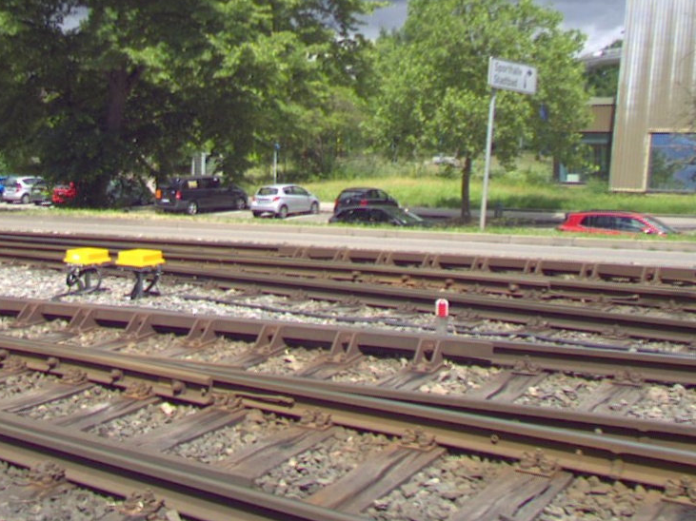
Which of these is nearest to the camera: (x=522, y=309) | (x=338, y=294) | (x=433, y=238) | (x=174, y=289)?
(x=522, y=309)

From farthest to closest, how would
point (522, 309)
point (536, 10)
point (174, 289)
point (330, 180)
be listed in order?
point (330, 180) → point (536, 10) → point (174, 289) → point (522, 309)

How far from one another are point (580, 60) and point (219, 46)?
23522mm

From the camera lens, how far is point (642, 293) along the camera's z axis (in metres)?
9.27

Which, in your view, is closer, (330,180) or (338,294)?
(338,294)

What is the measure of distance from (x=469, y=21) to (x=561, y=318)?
31980mm

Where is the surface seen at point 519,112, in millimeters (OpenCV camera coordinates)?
(6135, -5331, 36472)

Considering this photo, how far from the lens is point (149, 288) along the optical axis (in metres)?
9.28

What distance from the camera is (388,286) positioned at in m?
10.5

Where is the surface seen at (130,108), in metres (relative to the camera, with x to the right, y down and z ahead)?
(-5.97, -4.06, 25.64)

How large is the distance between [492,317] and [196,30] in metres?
16.1

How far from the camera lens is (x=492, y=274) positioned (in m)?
10.1

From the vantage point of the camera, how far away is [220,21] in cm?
2179

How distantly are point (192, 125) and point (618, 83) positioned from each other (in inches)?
1149

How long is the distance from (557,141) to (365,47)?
45.9ft

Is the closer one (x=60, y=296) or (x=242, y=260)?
(x=60, y=296)

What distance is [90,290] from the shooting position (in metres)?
9.50

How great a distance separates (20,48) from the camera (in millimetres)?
21548

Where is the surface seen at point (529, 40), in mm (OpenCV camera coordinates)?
(6986, -8464, 38764)

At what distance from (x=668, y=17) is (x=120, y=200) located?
3286cm

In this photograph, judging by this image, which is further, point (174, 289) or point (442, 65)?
point (442, 65)

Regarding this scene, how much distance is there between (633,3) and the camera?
4971 centimetres

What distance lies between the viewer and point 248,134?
2751 cm
